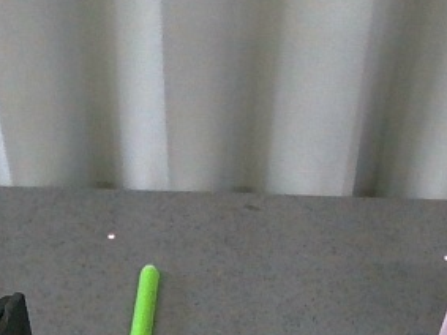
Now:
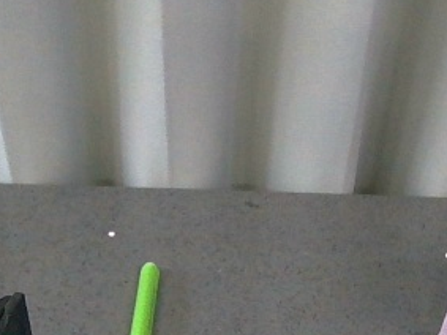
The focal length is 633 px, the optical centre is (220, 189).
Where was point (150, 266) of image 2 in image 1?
[150, 268]
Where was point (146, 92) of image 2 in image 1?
[145, 94]
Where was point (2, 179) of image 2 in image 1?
[2, 181]
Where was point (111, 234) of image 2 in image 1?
[111, 237]
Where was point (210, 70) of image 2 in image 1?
[210, 72]
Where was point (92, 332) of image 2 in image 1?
[91, 334]
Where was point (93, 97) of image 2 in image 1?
[93, 99]
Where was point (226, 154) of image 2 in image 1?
[226, 156]
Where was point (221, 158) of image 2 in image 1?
[221, 161]
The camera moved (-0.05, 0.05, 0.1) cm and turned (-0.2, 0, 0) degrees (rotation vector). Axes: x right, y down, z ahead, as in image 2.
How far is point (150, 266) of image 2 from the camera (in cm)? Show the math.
In image 1: (150, 268)
Lens distortion: small
With the camera's turn undone = (150, 268) rotated by (0.2, 0, 0) degrees = (150, 266)
Shift in x = 150 − 150 = 0 px, too small to triangulate
Depth by eye ≈ 51.7 cm
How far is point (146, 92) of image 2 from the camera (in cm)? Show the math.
In image 1: (145, 94)
Lens distortion: small
With the camera's turn undone = (145, 94) rotated by (0.2, 0, 0) degrees = (145, 92)
Shift in x = 145 − 146 = -1 px, too small to triangulate
Depth by eye ≈ 58.8 cm
